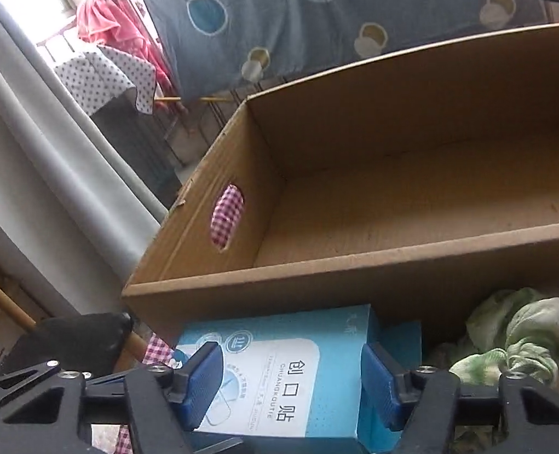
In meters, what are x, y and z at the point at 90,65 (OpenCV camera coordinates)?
(-0.683, -0.592, 1.294)

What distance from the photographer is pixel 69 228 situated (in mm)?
1101

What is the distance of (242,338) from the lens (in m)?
0.190

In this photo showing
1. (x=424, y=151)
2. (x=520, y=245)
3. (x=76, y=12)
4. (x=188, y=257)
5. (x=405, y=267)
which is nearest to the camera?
(x=520, y=245)

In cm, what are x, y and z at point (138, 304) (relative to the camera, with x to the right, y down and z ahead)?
(-9.1, 4.9, 24.9)

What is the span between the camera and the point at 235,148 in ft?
1.314

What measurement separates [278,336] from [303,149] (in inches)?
11.88

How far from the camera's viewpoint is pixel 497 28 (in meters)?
1.335

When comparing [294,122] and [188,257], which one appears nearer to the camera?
[188,257]

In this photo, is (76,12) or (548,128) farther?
(76,12)

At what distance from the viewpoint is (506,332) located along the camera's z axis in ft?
0.466

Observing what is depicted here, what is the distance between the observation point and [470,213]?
323mm

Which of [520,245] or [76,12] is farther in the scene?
[76,12]

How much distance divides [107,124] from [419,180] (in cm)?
126.8

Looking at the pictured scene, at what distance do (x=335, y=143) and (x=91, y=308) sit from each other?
102.6 cm

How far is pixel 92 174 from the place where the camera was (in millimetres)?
1109

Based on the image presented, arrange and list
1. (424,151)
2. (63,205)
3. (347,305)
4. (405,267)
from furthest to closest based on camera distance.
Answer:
1. (63,205)
2. (424,151)
3. (347,305)
4. (405,267)

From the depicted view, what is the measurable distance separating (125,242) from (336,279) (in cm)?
106.9

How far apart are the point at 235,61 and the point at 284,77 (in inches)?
9.70

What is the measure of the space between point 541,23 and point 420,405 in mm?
1762

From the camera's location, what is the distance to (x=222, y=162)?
37.6cm

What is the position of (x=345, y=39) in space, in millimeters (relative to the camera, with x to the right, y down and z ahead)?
(270, -797, 1597)

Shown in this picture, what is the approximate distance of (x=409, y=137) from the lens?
408 mm
